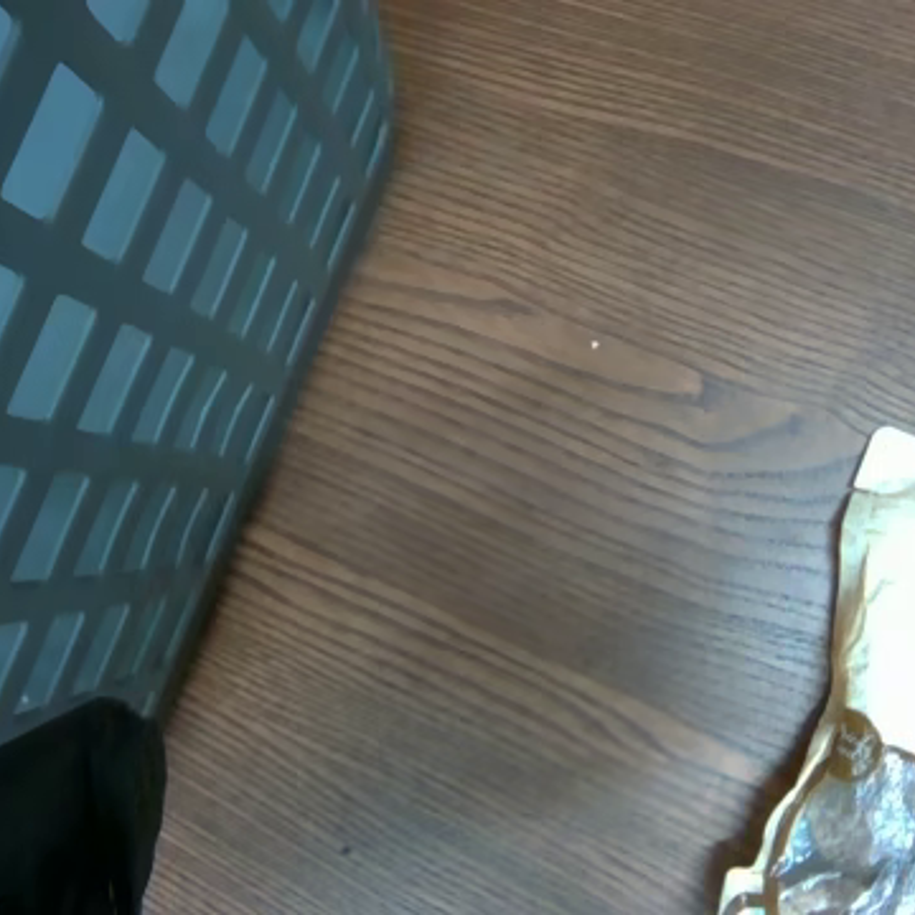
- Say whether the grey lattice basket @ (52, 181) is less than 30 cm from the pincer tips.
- Yes
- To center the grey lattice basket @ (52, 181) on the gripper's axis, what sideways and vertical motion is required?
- Left 8.9 cm, up 5.2 cm
